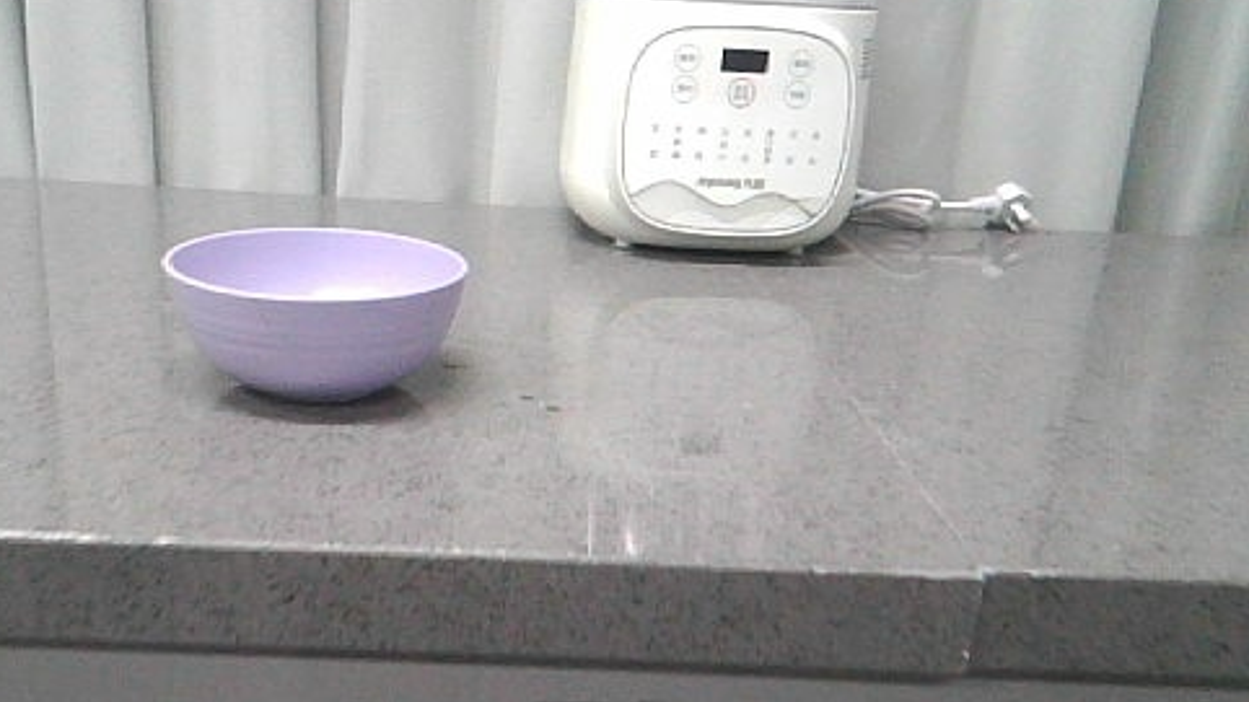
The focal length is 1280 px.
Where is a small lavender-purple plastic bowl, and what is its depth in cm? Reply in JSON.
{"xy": [301, 312], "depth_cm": 51.8}
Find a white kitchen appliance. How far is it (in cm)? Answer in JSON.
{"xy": [721, 60], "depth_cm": 81.8}
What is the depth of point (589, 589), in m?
0.45
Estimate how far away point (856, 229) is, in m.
1.01
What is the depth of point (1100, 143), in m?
1.03
